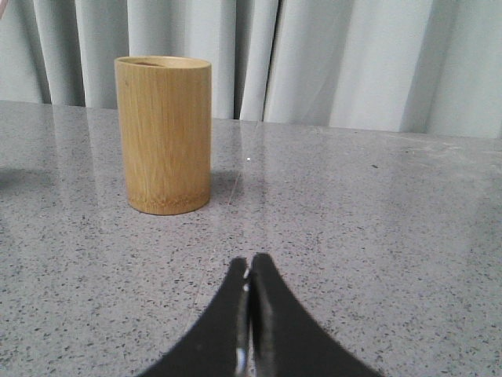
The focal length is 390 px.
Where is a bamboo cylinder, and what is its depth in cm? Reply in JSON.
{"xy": [162, 90], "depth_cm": 29.3}
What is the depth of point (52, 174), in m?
0.416
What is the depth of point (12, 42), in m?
0.669
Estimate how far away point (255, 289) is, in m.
0.091
